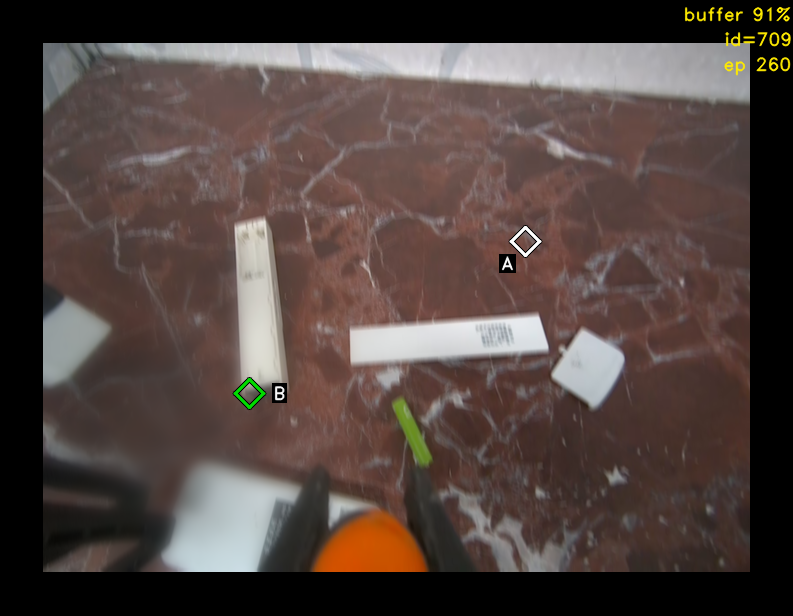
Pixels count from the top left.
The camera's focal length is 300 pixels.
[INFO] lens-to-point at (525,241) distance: 29 centimeters
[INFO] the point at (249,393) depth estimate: 20 centimeters
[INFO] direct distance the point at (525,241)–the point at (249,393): 26 centimeters
